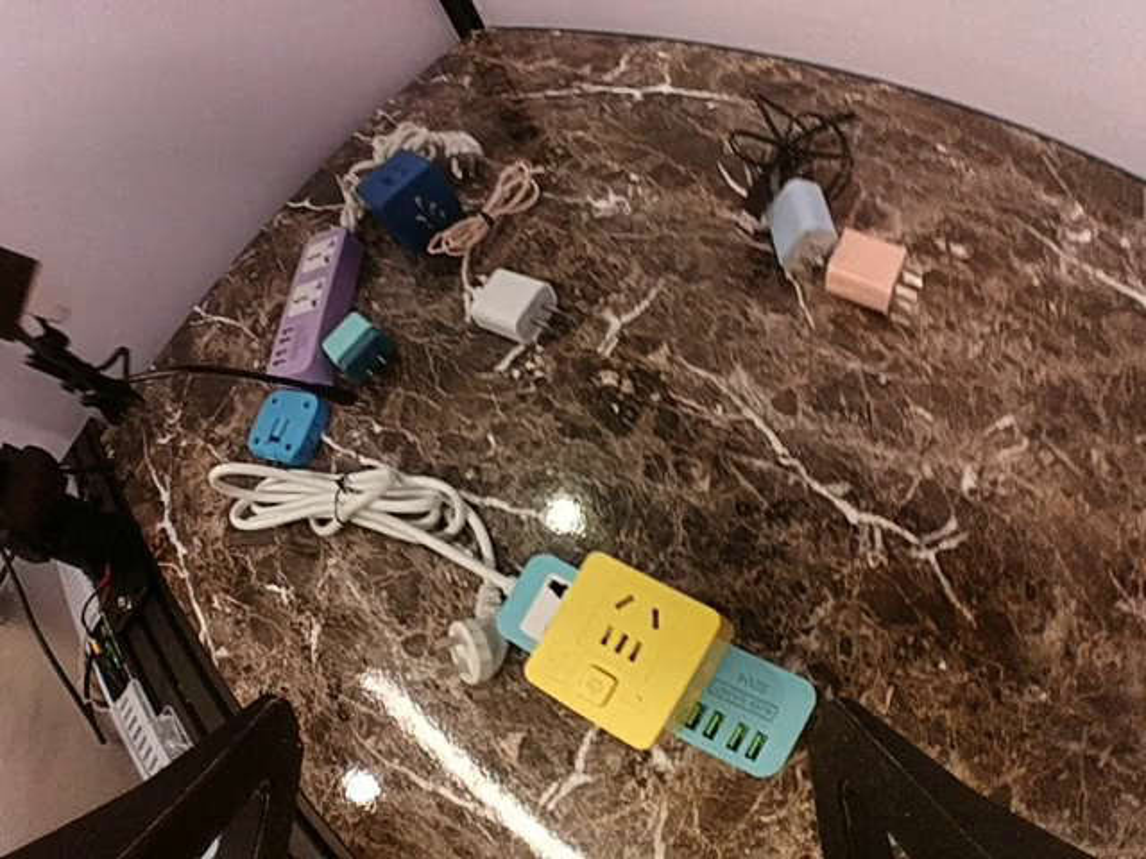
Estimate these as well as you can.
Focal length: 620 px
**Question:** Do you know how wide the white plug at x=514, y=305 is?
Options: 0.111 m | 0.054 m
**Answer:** 0.054 m

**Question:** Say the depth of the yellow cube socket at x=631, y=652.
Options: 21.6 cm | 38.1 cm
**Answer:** 21.6 cm

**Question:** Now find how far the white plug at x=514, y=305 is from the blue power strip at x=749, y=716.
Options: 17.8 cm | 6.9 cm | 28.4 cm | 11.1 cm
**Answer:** 28.4 cm

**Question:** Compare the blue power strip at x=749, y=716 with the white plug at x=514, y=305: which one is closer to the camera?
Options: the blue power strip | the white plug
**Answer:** the blue power strip

